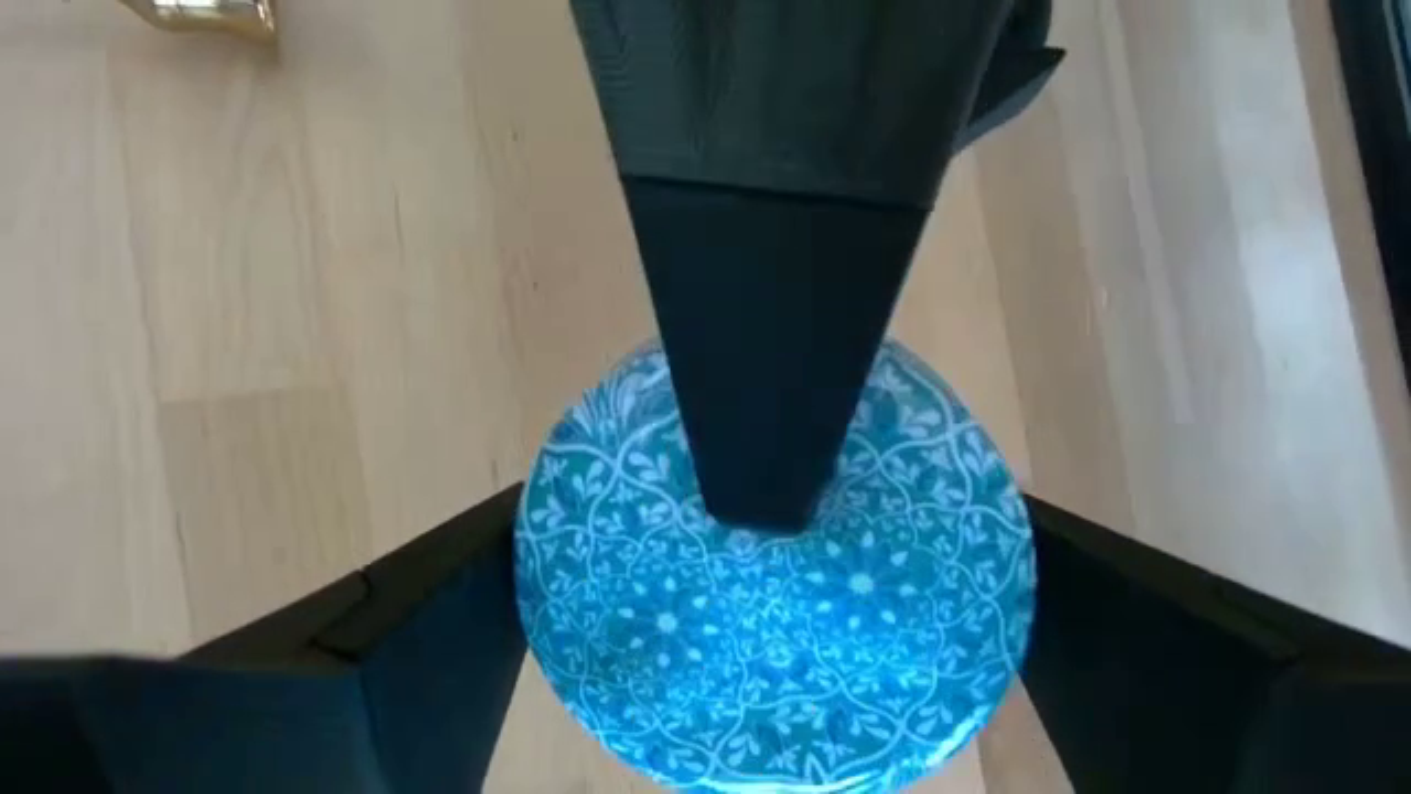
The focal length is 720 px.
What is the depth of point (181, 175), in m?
0.196
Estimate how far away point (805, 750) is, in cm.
8.1
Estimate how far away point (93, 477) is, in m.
0.184
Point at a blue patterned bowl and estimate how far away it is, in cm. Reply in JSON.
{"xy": [772, 662], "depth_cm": 7.9}
